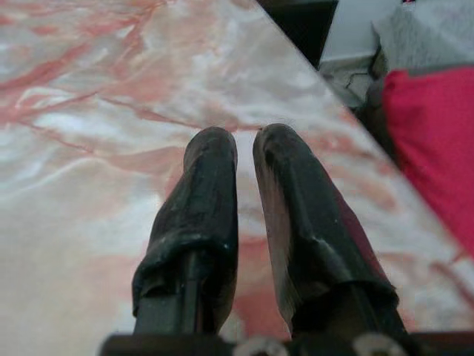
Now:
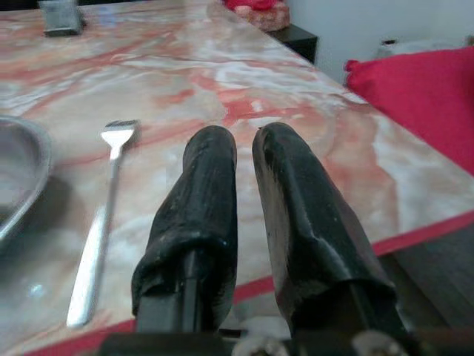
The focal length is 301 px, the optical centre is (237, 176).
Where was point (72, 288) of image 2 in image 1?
out of view
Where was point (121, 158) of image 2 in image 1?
out of view
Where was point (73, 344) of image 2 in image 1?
out of view
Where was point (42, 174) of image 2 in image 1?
out of view
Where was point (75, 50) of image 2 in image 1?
out of view
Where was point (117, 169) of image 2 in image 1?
out of view
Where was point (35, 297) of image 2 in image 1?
out of view
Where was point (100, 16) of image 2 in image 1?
out of view
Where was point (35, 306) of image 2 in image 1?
out of view
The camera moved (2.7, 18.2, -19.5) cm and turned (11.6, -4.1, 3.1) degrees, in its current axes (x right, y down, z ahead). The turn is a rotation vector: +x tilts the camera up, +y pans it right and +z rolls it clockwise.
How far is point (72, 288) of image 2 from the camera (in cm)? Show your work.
Match in image 1: out of view, so can't triangulate
Estimated depth: about 16.6 cm
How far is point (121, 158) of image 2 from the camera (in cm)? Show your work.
Match in image 1: out of view, so can't triangulate
Estimated depth: about 25.8 cm
